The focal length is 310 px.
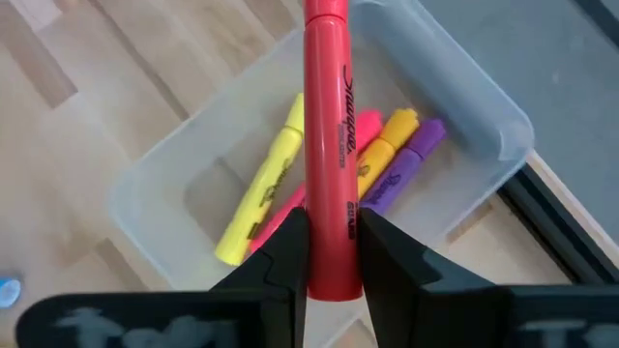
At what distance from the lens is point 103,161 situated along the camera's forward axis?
0.720 ft

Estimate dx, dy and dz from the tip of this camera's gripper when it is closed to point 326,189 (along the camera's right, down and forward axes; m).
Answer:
(-0.005, -0.014, -0.014)

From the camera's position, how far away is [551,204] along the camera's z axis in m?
0.206

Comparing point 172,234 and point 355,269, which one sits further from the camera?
point 172,234

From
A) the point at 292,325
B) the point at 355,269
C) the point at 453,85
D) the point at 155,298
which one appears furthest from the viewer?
the point at 453,85

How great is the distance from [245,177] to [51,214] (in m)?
0.136

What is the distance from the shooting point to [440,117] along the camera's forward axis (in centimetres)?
21.7

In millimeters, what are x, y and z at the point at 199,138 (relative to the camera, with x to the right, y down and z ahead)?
(-77, -25, 222)

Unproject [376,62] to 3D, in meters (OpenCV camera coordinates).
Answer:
(0.049, -0.080, 0.225)

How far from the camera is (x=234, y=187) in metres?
0.220

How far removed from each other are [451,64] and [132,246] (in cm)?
23.5

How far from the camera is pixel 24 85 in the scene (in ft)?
0.731

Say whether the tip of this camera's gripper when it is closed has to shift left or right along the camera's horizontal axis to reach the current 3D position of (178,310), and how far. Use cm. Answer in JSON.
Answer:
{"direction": "left", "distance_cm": 2.5}

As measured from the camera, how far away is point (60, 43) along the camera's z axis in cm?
22.6

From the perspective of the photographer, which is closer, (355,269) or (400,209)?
(355,269)

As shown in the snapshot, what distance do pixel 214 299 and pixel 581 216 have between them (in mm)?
267

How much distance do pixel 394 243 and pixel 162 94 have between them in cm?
20.7

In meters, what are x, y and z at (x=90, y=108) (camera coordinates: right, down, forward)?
(-0.155, -0.047, 0.222)

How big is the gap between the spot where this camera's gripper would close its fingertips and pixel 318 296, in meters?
0.026

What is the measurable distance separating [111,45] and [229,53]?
0.086 m

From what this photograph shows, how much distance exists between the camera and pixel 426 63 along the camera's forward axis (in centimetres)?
19.6

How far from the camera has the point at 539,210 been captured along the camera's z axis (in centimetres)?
20.7

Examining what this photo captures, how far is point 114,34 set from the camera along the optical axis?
227mm

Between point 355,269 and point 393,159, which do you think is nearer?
point 355,269

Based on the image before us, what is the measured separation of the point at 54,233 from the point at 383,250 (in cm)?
23.9

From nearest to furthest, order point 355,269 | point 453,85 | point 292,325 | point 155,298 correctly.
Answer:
1. point 155,298
2. point 292,325
3. point 355,269
4. point 453,85

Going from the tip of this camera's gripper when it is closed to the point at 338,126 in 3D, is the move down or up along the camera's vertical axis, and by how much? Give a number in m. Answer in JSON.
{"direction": "up", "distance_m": 0.034}
